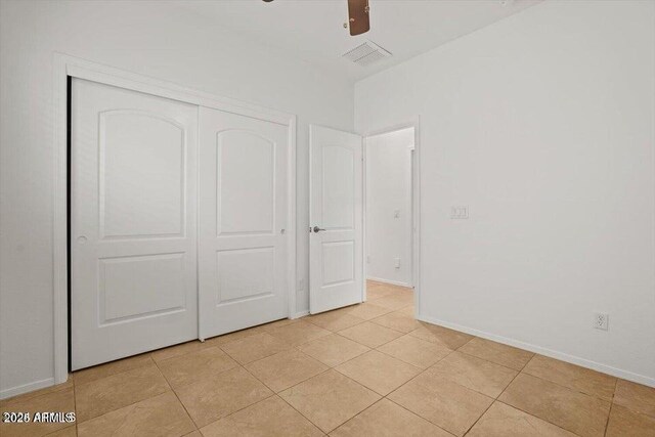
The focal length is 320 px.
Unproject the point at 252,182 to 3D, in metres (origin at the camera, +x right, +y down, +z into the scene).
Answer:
(-0.72, -0.34, 3.03)

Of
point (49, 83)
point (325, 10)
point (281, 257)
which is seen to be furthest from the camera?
point (281, 257)

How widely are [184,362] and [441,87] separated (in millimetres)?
3305

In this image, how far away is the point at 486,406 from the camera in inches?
70.6

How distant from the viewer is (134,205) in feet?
7.82

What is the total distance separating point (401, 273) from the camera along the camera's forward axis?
15.9 feet

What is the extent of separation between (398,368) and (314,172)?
6.80 feet

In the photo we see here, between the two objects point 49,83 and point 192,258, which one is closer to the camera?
point 49,83

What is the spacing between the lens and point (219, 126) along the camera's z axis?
2805mm

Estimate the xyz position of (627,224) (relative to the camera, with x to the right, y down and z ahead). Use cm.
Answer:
(203, 4, 212)

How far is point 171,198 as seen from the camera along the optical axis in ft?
8.41

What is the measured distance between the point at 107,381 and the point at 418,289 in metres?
2.70

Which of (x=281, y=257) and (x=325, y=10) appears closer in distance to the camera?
(x=325, y=10)

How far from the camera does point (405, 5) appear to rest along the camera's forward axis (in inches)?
98.9

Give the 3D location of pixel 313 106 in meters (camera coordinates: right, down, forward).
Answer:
(-0.15, -1.25, 3.52)

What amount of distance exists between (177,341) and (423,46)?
3531 millimetres

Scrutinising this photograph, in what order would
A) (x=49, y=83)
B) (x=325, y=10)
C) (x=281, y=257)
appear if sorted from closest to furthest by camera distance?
(x=49, y=83), (x=325, y=10), (x=281, y=257)

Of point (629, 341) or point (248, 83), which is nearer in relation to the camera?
point (629, 341)

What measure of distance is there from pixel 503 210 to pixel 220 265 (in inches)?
99.2

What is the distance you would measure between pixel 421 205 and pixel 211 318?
2297 mm

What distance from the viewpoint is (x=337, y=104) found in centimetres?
377

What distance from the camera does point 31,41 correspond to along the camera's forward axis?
6.48 ft

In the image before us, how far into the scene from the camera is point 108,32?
7.37ft
